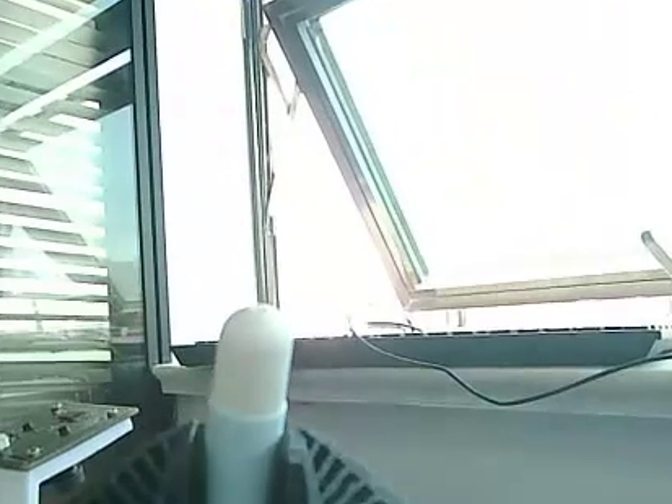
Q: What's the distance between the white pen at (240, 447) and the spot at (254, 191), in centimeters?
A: They're about 82.9 centimeters apart.
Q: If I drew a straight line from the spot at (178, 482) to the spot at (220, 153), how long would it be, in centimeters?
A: They're about 81.9 centimeters apart.
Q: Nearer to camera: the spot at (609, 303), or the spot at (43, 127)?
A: The spot at (43, 127) is closer to the camera.
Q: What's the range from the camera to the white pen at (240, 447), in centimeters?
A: It's about 11.7 centimeters away.
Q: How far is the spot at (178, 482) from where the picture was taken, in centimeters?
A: 10.9 centimeters or so.
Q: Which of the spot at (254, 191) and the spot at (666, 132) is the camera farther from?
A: It's the spot at (254, 191).
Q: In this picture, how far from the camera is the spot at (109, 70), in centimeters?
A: It's about 83.2 centimeters away.
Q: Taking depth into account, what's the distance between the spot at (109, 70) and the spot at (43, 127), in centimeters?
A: Approximately 11.2 centimeters.
